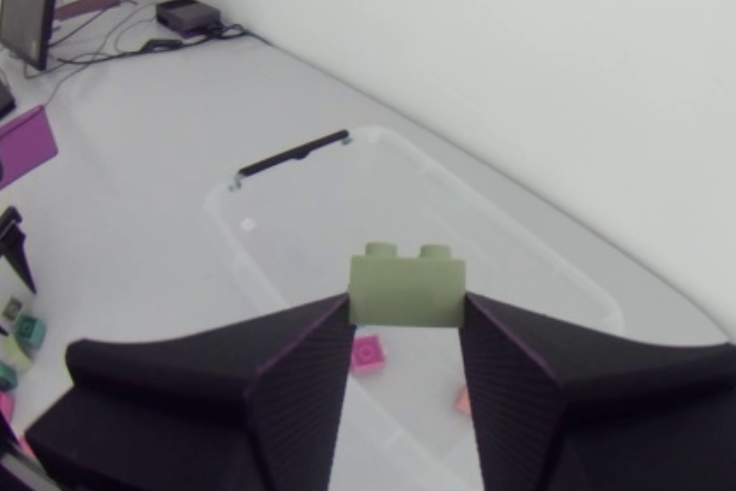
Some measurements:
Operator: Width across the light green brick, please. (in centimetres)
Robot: About 1.9 cm
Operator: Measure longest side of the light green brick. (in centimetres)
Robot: About 3.1 cm
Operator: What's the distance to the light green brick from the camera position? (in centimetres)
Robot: About 10.2 cm
